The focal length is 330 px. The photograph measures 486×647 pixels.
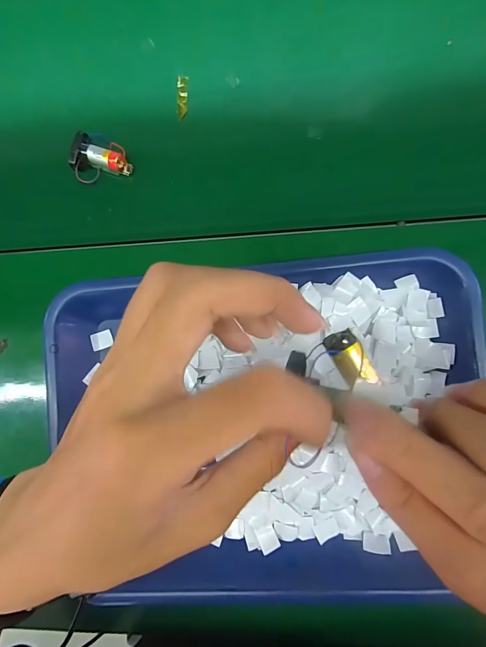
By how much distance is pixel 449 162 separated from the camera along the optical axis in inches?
14.36

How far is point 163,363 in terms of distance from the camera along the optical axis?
102 millimetres

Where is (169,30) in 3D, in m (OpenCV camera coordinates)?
(-0.068, -0.271, 0.302)

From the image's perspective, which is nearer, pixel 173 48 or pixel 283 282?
pixel 283 282

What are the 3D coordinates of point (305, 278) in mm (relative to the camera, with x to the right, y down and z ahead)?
(50, -36, 261)

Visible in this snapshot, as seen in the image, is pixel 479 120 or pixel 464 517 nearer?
pixel 464 517

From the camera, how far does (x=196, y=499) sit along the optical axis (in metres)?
0.122

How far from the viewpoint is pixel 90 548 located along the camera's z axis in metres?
0.109

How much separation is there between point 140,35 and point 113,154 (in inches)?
4.93

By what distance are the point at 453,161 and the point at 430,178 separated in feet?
0.085

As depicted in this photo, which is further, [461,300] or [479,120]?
[479,120]

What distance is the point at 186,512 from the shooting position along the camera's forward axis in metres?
0.120

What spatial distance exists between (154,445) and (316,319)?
0.068 m

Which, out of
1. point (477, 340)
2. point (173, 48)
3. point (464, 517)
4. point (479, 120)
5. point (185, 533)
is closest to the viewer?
point (464, 517)

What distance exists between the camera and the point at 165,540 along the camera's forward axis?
0.384 ft

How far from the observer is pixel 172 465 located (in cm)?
9.2

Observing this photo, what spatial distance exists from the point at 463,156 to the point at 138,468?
17.14 inches

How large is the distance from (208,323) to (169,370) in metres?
0.019

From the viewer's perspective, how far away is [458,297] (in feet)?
0.805

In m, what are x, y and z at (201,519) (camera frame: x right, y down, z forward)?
(-0.016, 0.073, 0.123)

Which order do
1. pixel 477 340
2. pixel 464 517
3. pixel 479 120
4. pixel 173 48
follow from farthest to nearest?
pixel 479 120 > pixel 173 48 > pixel 477 340 > pixel 464 517

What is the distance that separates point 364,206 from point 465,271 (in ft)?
0.740

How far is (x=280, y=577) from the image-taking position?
25.4cm
